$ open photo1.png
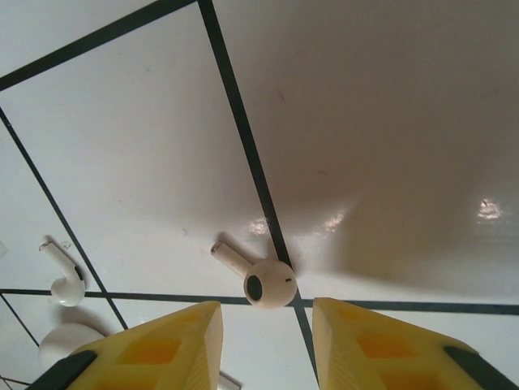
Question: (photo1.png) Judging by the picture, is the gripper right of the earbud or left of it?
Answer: right

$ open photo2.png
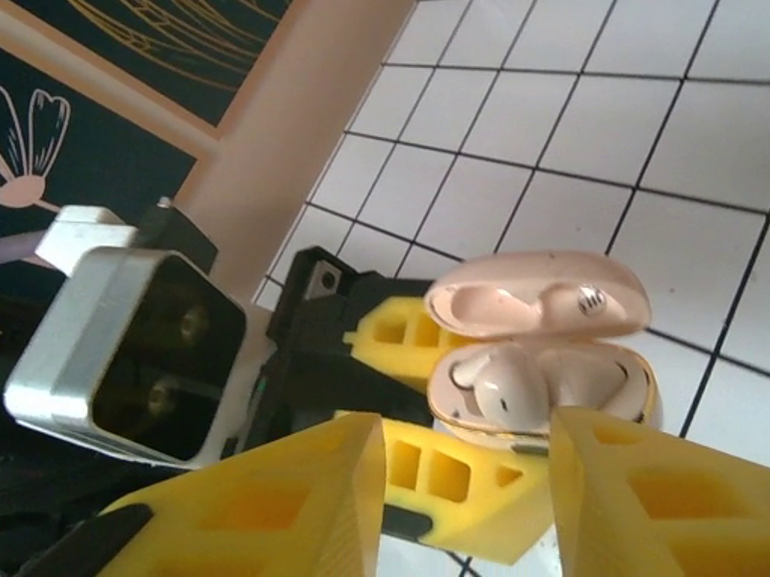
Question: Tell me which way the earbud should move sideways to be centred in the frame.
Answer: left

